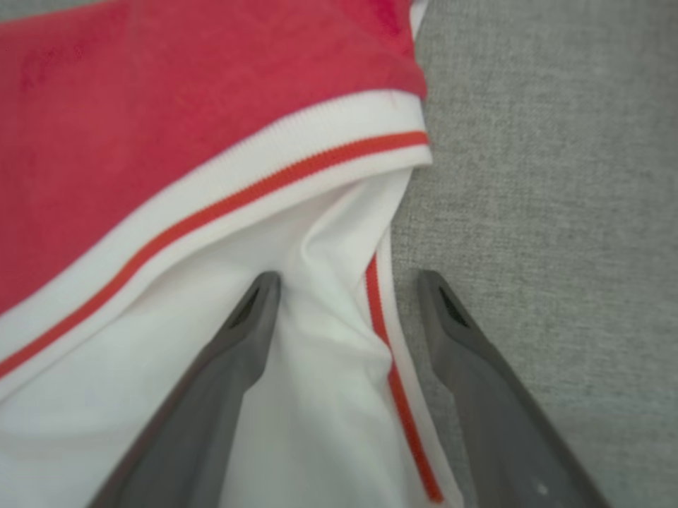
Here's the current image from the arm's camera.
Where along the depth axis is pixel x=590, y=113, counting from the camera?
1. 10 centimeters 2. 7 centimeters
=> 1.
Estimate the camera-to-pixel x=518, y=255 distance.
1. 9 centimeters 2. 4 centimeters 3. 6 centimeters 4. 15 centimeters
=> 1.
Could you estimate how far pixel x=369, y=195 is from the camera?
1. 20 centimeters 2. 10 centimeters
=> 2.
